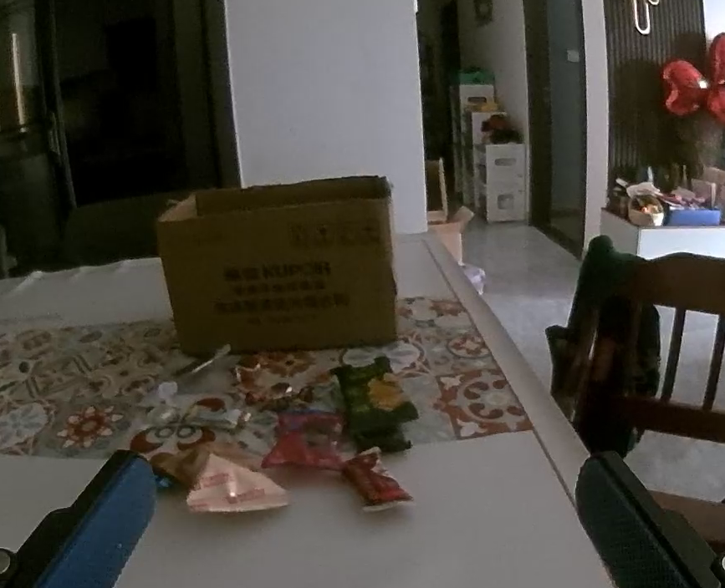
straight-line distance the cardboard box seen at [278, 269] to the surface at [462, 126]: 152.5 inches
the cardboard box seen at [278, 269] distance to camera: 19.3 inches
the surface at [266, 392] z distance from camera: 18.0 inches
the surface at [449, 98] distance from viewpoint: 167.6 inches
nearer to lens (the surface at [41, 350] / the surface at [157, 462]): the surface at [157, 462]
the surface at [345, 73] camera depth: 59.7 inches
measured depth of the surface at [283, 90]: 59.9 inches
range to the surface at [462, 126]: 158.0 inches
